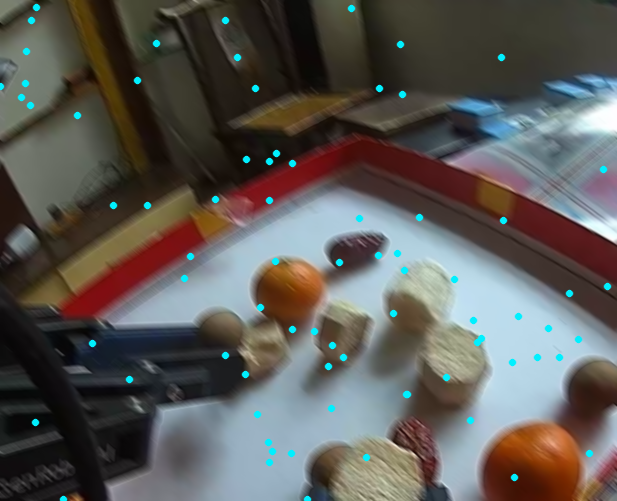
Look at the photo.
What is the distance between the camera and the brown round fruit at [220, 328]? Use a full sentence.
Looking through the camera, the brown round fruit at [220, 328] is about 17.9 centimeters away.
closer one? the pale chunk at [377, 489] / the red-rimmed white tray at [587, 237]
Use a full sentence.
For the pale chunk at [377, 489] versus the red-rimmed white tray at [587, 237], closer to the camera is the pale chunk.
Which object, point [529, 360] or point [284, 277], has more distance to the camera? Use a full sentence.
Of point [529, 360] and point [284, 277], the one with the larger depth is point [284, 277].
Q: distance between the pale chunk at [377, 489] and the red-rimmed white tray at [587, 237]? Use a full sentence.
From the pale chunk at [377, 489] to the red-rimmed white tray at [587, 237] it is 17.6 centimeters.
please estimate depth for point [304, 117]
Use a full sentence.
From where the picture was taken, point [304, 117] is about 147.3 centimeters away.
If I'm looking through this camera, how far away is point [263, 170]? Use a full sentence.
The camera sees point [263, 170] at a depth of 161.0 centimeters.
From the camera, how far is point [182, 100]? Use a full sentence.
The distance between the lens and point [182, 100] is 183.9 centimeters.
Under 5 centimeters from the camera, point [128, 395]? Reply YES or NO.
NO
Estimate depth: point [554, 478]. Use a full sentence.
Point [554, 478] appears at a camera distance of 10.9 centimeters.
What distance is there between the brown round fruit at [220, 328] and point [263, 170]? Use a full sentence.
From the brown round fruit at [220, 328] to point [263, 170] it is 147.1 centimeters.
